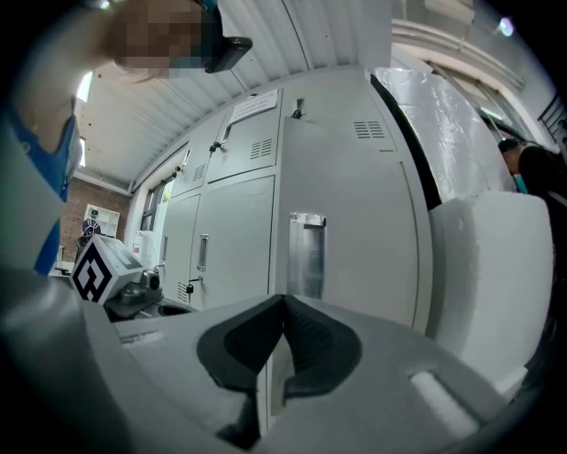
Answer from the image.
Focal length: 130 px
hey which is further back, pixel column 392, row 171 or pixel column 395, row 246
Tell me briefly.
My answer is pixel column 392, row 171.
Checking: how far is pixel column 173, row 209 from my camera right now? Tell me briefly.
50 cm, roughly.
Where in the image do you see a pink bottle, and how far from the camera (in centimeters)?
I don't see the pink bottle anywhere in the frame.
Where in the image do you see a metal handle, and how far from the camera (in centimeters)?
column 306, row 258, 13 cm
